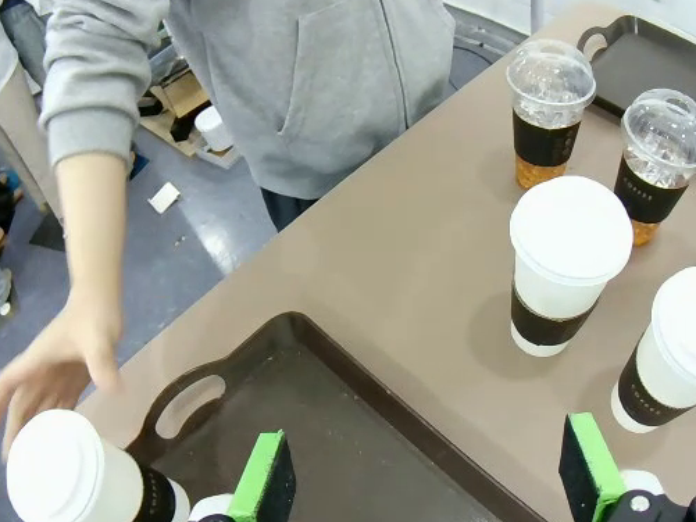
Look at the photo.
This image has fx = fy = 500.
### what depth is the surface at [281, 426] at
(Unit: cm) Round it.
45

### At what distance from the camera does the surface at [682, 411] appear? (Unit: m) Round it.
0.32

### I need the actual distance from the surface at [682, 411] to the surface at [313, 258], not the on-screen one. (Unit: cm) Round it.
40

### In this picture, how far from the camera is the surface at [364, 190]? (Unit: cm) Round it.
60

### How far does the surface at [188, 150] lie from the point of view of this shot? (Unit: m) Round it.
2.09

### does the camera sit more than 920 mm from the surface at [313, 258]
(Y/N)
N

